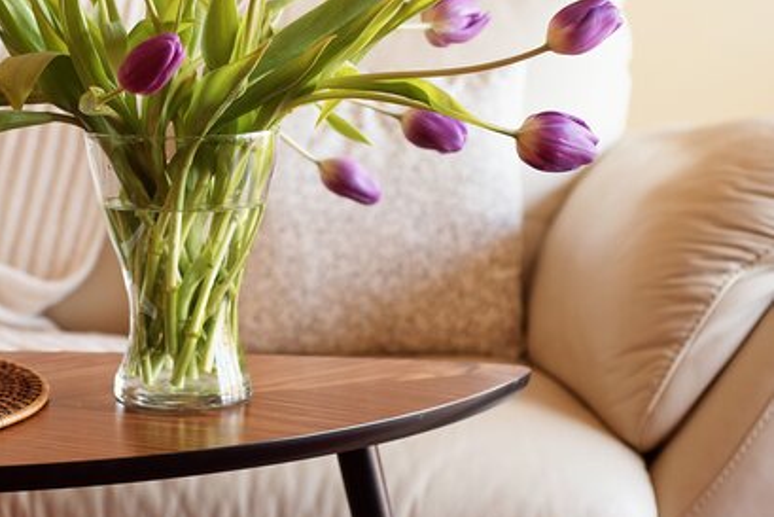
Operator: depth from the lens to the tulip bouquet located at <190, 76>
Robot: ~1.670 meters
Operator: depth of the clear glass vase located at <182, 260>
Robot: ~1.713 meters
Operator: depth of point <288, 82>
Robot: ~1.689 meters
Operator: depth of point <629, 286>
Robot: ~2.219 meters
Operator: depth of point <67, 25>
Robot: ~1.699 meters
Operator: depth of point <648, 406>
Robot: ~2.157 meters
